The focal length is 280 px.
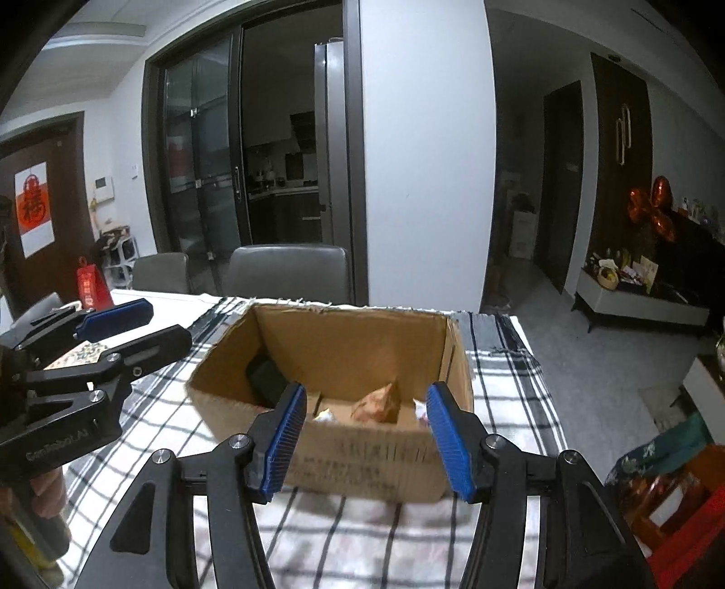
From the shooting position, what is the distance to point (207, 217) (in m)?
1.514

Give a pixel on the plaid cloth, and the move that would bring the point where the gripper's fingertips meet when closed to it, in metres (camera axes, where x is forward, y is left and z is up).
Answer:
[150,421], offset (0.184, 0.338, -0.134)

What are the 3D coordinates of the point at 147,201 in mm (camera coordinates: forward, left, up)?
(1376, 1516, 767)

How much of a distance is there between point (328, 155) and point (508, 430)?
4.894 ft

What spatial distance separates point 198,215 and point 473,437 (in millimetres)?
1956

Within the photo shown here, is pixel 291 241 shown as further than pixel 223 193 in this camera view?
Yes

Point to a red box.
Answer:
(93, 285)

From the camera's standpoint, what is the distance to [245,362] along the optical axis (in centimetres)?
29.3

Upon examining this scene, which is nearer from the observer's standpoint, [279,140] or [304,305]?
[304,305]

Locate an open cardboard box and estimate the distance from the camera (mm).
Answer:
(363, 466), 194 mm

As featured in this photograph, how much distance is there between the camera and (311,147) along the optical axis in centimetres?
312.8

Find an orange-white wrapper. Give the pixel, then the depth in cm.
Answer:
(379, 403), 29.1 cm

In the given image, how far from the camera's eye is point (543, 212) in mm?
2572

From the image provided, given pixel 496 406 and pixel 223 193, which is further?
pixel 223 193

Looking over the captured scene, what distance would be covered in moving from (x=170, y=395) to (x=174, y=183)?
176.3cm

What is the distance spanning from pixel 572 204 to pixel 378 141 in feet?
6.664

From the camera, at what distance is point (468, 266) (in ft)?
4.189

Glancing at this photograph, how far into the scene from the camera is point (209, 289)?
1793 millimetres

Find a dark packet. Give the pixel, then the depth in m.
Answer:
[264, 378], 0.322 m

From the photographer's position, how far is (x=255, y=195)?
2939mm

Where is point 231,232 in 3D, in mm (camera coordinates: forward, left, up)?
(1544, 841, 497)

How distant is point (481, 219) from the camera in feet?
3.779
